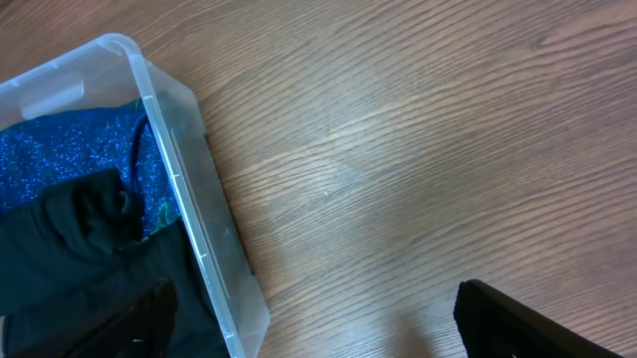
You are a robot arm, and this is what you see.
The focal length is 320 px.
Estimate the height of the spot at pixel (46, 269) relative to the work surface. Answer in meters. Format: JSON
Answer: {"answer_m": 0.147}
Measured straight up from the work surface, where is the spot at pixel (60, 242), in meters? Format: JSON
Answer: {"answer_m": 0.158}
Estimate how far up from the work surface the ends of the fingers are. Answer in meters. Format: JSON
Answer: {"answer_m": 0.325}
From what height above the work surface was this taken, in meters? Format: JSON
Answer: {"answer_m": 0.417}
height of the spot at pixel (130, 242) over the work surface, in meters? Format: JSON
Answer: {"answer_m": 0.130}
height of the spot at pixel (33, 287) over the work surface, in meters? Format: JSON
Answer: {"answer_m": 0.140}
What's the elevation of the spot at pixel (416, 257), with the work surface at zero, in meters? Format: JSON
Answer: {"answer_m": 0.000}
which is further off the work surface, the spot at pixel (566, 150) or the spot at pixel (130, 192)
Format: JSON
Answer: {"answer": "spot at pixel (130, 192)"}
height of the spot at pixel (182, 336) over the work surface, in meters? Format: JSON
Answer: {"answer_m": 0.108}
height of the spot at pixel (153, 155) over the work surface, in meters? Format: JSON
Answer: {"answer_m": 0.112}
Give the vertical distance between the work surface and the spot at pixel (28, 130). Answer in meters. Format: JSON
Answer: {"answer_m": 0.119}
